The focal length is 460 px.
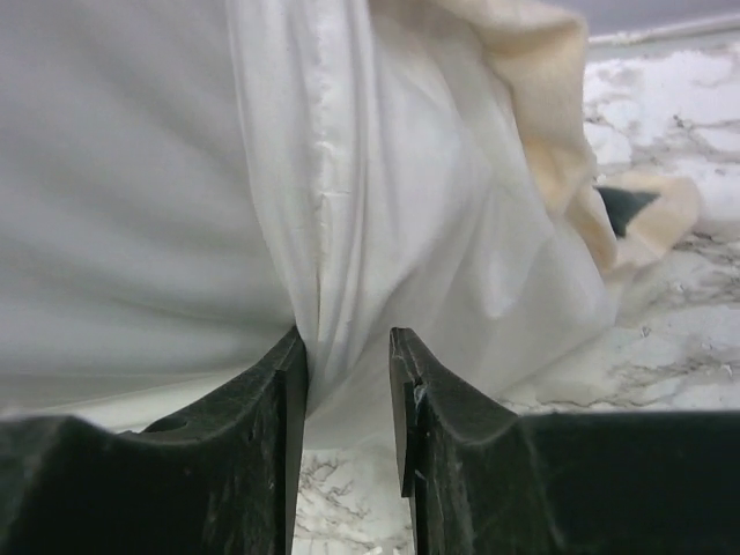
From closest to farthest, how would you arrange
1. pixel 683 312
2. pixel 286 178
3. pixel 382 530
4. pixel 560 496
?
pixel 560 496, pixel 286 178, pixel 683 312, pixel 382 530

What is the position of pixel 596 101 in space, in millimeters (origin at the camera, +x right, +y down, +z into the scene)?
(230, -183, 463)

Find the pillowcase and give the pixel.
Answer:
(439,231)

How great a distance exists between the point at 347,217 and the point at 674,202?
0.345 m

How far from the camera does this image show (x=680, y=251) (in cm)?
37.5

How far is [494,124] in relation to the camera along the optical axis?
0.630ft

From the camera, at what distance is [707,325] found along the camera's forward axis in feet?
1.138

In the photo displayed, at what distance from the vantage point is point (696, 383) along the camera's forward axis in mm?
337

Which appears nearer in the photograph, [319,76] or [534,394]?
[319,76]

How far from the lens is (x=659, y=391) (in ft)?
1.140

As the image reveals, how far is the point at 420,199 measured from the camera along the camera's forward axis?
0.151 m

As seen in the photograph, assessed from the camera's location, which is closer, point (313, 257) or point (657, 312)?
point (313, 257)

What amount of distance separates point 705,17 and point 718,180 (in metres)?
0.184

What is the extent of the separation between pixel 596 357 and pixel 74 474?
408 millimetres

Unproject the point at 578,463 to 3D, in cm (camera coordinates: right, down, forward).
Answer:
(1.5, 1.3, 3.2)

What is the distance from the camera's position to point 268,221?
0.429 ft

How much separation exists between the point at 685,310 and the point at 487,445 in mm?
395

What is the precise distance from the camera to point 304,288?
13.3 centimetres
